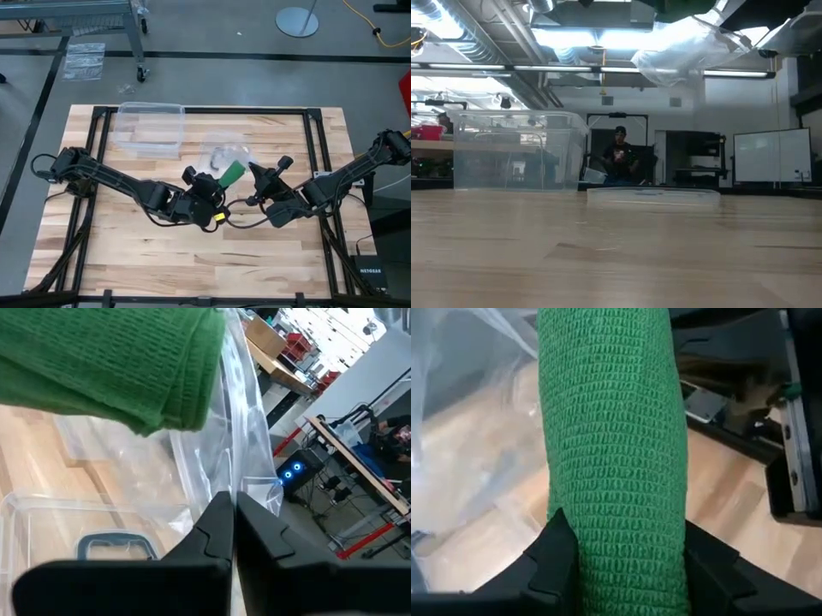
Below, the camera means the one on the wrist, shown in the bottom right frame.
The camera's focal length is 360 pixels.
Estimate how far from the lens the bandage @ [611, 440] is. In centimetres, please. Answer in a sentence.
In this image, the depth of the bandage @ [611, 440] is roughly 8.4 centimetres.

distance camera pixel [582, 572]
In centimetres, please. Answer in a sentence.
Pixel [582, 572] has a depth from the camera of 8.0 centimetres.

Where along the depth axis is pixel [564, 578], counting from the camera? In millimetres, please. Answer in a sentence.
In camera coordinates, pixel [564, 578] has a depth of 65 millimetres.

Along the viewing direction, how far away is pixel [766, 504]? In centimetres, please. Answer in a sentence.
Pixel [766, 504] lies at roughly 45.5 centimetres from the camera.

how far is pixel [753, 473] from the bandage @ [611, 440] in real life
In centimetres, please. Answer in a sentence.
A straight line from the bandage @ [611, 440] to pixel [753, 473] would be 44.5 centimetres long.

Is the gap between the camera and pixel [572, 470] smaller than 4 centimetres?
Nope.

